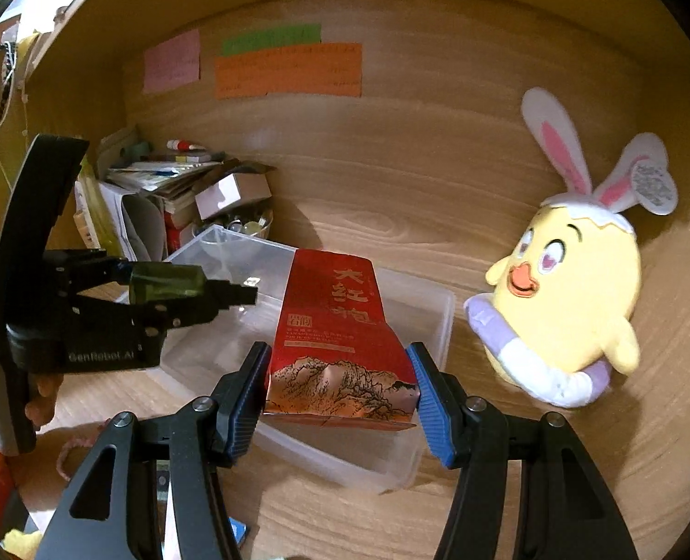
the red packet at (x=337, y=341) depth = 10.8 cm
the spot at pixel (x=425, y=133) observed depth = 26.0 cm
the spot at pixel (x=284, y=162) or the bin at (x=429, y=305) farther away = the spot at pixel (x=284, y=162)
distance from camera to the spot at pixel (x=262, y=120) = 30.9 cm
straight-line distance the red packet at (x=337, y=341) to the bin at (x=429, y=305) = 15.9 cm
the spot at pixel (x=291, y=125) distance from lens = 30.3 cm
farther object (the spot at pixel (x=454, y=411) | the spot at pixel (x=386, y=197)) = the spot at pixel (x=386, y=197)
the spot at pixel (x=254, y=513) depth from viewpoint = 14.2 cm
